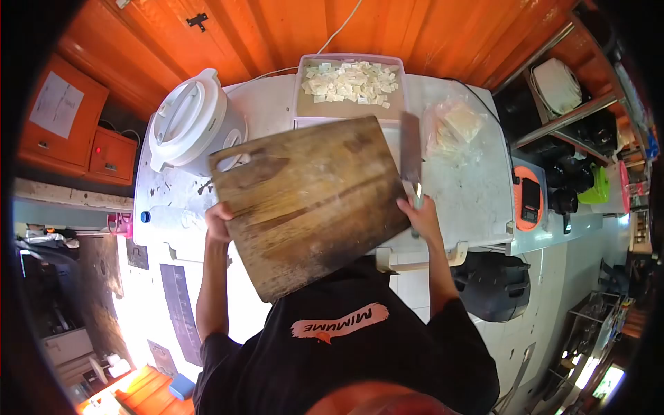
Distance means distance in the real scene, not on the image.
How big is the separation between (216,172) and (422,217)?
0.43 m

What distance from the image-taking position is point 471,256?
3.527 feet

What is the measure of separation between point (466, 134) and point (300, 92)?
0.54 m

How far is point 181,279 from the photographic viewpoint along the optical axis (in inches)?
57.57

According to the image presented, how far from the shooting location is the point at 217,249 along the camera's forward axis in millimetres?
355

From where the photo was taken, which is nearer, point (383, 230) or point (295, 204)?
point (295, 204)

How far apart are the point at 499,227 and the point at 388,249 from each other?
1.418 ft

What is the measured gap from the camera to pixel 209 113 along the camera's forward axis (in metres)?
0.40

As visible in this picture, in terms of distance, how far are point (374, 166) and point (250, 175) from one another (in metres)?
0.27

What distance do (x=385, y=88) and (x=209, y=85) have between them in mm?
553

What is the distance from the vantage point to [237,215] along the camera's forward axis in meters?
0.34

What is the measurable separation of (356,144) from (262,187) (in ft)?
0.73

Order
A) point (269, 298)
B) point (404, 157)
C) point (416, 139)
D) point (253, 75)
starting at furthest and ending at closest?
point (253, 75) > point (404, 157) > point (416, 139) > point (269, 298)

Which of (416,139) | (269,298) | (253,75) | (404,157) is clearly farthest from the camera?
(253,75)

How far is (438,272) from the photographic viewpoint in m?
0.42

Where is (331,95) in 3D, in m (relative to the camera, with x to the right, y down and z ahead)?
(-0.031, -0.376, 0.632)

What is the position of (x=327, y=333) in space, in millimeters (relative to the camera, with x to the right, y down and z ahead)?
(-18, 173, 259)

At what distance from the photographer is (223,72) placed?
0.71 m

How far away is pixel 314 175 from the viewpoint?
41.4 cm

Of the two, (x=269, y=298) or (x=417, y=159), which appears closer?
(x=269, y=298)

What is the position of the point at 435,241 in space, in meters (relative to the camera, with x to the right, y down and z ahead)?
(0.209, 0.072, 0.435)

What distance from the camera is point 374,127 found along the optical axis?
47.8cm
